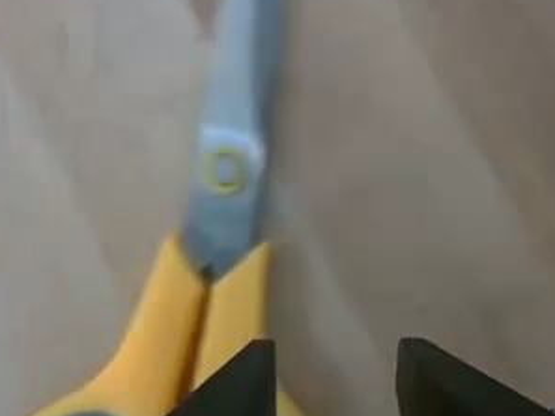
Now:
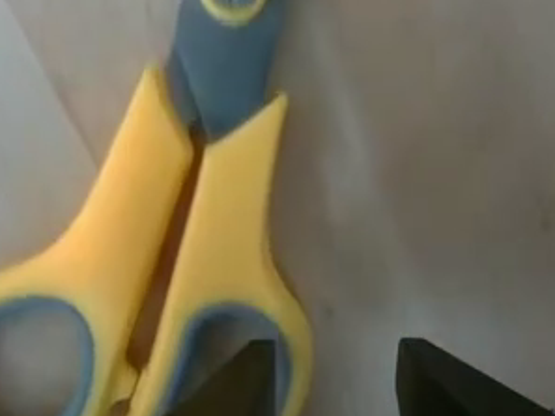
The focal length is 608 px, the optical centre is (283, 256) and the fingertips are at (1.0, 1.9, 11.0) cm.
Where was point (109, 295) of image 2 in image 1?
[142, 405]
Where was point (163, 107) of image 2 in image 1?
[181, 258]
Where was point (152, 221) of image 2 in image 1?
[175, 345]
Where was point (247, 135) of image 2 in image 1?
[242, 269]
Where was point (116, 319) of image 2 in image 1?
out of view
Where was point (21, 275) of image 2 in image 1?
[73, 398]
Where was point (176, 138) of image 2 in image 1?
[191, 279]
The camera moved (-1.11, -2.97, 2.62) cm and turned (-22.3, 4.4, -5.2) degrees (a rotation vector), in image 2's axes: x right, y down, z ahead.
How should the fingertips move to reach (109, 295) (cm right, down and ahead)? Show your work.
Same point in image 1: (142, 405)
Lens distortion: small
Corrected for the turn = (142, 405) rotated by (22.3, -4.4, 5.2) degrees = (91, 150)
Parallax in y = 150 - 295 = -145 px
Pixels from centre = 150 - 256 = -106 px
Depth = (focal length * move down - pixels from centre * move ahead) / parallax = (608 * (-2.97) - (-106) * 2.62) / (-145) = (-1805.76 - (-277.72)) / (-145) = -1528.04 / (-145) = 10.5 cm
Right of the camera = (x - centre x) * depth / focal length = (109 - 283) * 10.5 / 608 = -3.0 cm
Down from the camera = (y - centre y) * depth / focal length = (295 - 256) * 10.5 / 608 = 0.7 cm
From the fingertips = (right, down, depth) - fingertips = (-3.0, 0.7, 10.5) - (1.0, 1.9, 11.0) = (-4.0, -1.2, -0.5) cm
Between the fingers? maybe
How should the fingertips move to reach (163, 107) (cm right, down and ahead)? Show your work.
Same point in image 1: (181, 258)
Lens distortion: small
Corrected for the turn = (181, 258) rotated by (22.3, -4.4, 5.2) degrees = (133, -6)
Parallax in y = -6 - 107 = -113 px
Pixels from centre = -6 - 256 = -262 px
Depth = (focal length * move down - pixels from centre * move ahead) / parallax = (608 * (-2.97) - (-262) * 2.62) / (-113) = (-1805.76 - (-686.44)) / (-113) = -1119.32 / (-113) = 9.9 cm
Right of the camera = (x - centre x) * depth / focal length = (163 - 283) * 9.9 / 608 = -2.0 cm
Down from the camera = (y - centre y) * depth / focal length = (107 - 256) * 9.9 / 608 = -2.4 cm
From the fingertips = (right, down, depth) - fingertips = (-2.0, -2.4, 9.9) - (1.0, 1.9, 11.0) = (-3.0, -4.3, -1.1) cm
Between the fingers? no
